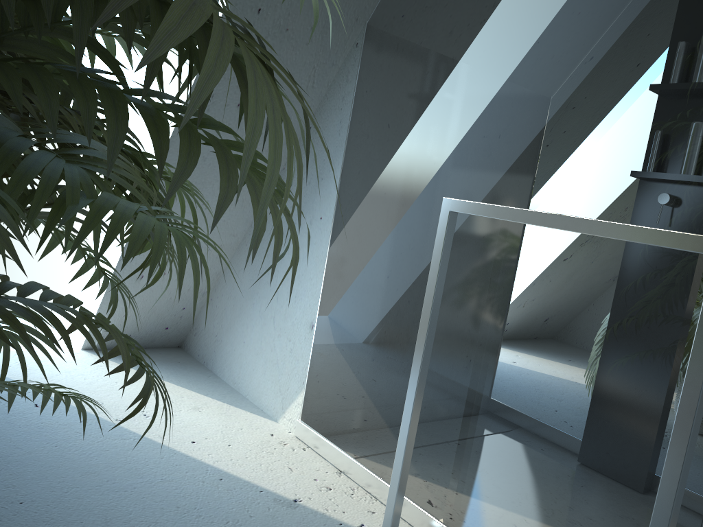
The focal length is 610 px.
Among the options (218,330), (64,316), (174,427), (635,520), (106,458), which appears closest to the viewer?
(64,316)

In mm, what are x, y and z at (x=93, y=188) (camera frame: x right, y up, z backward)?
(-209, 61, -492)

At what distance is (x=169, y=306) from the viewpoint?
8.46ft

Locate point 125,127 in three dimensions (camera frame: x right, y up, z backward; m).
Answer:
(-0.14, 0.09, -0.39)

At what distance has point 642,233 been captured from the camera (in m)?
1.05

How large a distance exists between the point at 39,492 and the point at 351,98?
1395mm

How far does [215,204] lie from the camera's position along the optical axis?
2.24 metres

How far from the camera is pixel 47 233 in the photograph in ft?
1.52

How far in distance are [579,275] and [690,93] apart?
0.40 meters

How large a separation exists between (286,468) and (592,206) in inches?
45.1

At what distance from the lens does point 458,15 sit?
1598mm

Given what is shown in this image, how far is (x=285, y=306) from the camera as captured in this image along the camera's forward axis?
7.07 ft

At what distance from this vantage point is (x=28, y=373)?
220 cm

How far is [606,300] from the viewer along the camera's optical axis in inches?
48.4

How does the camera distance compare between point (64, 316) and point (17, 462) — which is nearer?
point (64, 316)

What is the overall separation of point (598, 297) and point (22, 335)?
3.47 feet

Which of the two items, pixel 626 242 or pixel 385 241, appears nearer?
pixel 626 242

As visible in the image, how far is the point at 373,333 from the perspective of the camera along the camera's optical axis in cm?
178

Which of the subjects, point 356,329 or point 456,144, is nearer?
point 456,144

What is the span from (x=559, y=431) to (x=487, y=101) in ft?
2.60

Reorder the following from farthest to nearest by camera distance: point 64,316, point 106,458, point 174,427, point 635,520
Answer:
point 174,427, point 106,458, point 635,520, point 64,316

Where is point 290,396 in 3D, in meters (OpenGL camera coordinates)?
(-0.21, -0.46, -2.10)

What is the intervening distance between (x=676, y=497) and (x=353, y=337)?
102cm
